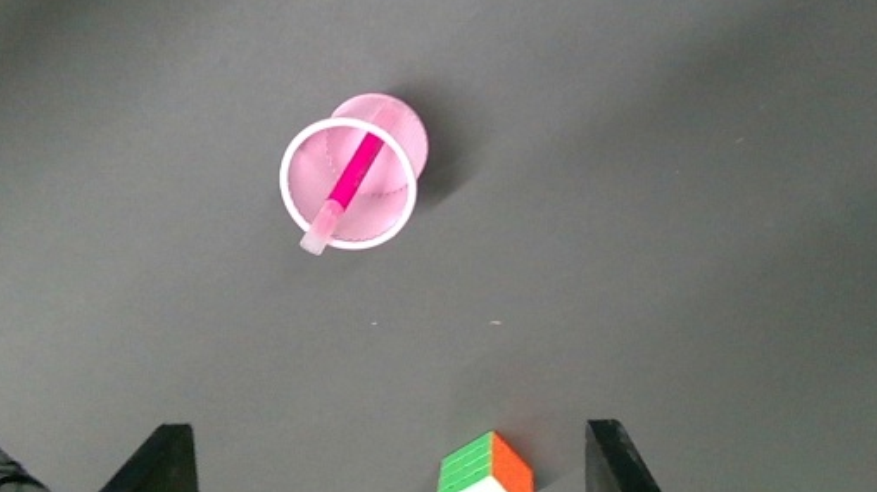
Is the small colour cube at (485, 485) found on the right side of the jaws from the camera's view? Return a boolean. true
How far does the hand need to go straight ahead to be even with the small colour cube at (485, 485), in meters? Around 0.380m forward.
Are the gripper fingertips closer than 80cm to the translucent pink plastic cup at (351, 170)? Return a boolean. true
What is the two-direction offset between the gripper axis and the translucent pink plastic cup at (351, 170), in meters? It's 0.047m left and 0.065m up.
